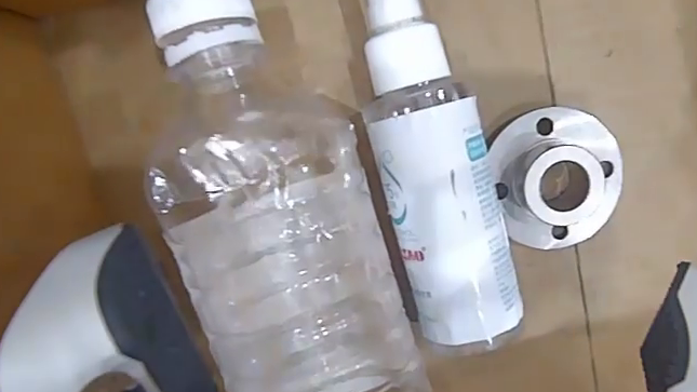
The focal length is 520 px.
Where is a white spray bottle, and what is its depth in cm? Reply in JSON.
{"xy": [421, 117], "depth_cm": 16.2}
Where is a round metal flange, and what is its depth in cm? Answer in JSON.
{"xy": [557, 164], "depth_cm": 20.0}
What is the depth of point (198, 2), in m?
0.14
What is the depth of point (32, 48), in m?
0.17
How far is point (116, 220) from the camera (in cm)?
20.1
